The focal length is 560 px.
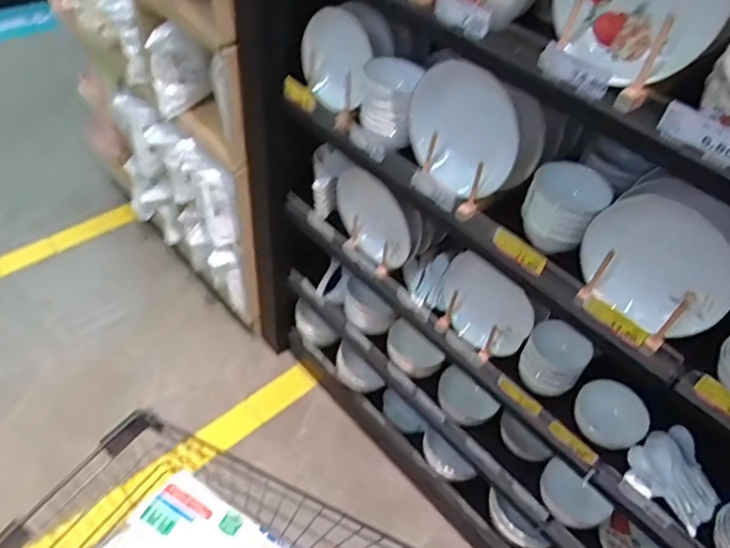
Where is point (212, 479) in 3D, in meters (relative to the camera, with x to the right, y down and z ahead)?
(-0.280, 0.378, 1.028)

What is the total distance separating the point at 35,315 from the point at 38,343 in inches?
5.96

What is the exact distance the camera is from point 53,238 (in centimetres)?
219.8

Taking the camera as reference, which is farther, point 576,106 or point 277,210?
point 277,210

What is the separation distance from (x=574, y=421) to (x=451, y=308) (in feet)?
1.017

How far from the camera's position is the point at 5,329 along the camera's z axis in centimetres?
190.0

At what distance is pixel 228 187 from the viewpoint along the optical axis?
1484 millimetres

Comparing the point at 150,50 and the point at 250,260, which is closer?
the point at 150,50

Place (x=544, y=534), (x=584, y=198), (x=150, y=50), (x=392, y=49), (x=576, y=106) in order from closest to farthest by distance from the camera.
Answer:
1. (x=576, y=106)
2. (x=584, y=198)
3. (x=392, y=49)
4. (x=544, y=534)
5. (x=150, y=50)

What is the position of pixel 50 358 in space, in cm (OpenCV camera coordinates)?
(-100.5, 27.1, 178.9)

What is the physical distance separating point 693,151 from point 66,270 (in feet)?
6.957

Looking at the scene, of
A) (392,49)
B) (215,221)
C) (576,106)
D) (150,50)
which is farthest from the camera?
(215,221)

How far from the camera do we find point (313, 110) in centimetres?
116.1

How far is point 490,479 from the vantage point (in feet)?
4.212

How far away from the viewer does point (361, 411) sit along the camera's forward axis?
1.693 metres

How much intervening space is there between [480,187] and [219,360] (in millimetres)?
1187

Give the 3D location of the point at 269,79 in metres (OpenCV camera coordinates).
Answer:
(-0.197, -0.403, 1.159)

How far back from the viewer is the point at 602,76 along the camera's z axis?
706mm

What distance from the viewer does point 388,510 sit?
5.677ft

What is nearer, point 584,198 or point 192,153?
point 584,198

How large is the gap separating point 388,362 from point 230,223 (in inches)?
23.12

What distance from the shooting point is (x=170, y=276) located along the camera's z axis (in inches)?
80.42

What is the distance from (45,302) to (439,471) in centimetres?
149.9
